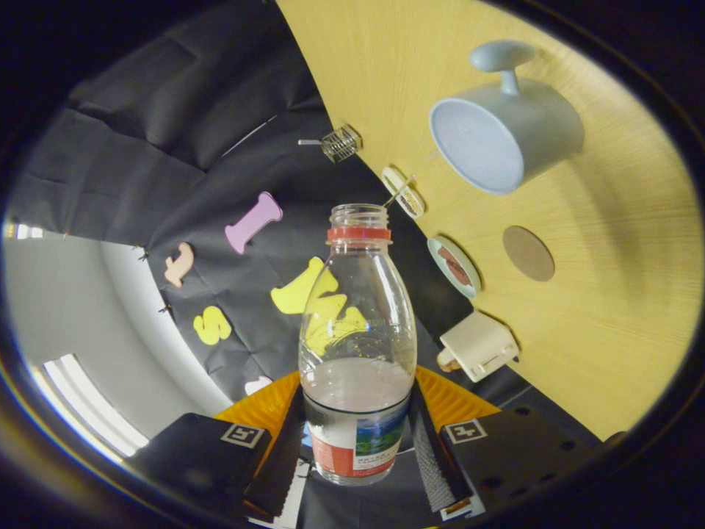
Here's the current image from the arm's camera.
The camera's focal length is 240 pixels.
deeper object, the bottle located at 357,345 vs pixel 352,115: Pixel 352,115
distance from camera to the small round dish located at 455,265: 54.8 cm
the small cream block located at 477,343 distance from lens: 49.8 cm
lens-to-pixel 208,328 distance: 103.7 cm
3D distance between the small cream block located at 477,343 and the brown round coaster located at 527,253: 34.7 cm
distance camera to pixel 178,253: 104.1 cm
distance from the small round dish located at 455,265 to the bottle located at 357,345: 51.9 cm
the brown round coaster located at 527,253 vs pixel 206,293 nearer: The brown round coaster located at 527,253
